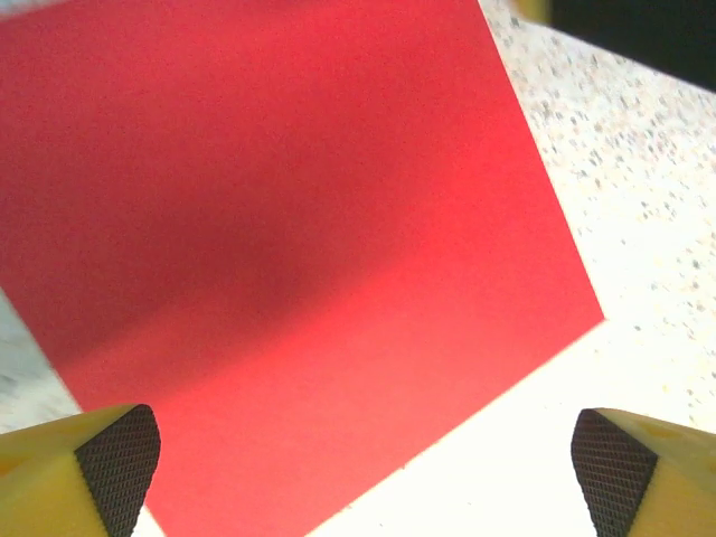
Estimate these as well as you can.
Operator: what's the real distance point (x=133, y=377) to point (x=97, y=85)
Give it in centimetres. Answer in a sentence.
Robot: The actual distance between point (x=133, y=377) and point (x=97, y=85) is close to 9.0 centimetres.
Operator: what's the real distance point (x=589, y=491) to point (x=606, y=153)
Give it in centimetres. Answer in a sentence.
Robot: The actual distance between point (x=589, y=491) and point (x=606, y=153) is close to 15.4 centimetres.
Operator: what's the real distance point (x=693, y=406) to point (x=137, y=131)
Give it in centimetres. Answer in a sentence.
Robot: The actual distance between point (x=693, y=406) and point (x=137, y=131) is close to 26.9 centimetres.
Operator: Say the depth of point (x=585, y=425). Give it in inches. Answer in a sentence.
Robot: Looking through the camera, point (x=585, y=425) is about 3.5 inches away.
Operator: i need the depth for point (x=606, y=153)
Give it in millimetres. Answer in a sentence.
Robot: Measured from the camera, point (x=606, y=153) is 190 millimetres away.
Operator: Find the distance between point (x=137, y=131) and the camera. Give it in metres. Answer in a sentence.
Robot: From where the picture was taken, point (x=137, y=131) is about 0.134 metres away.
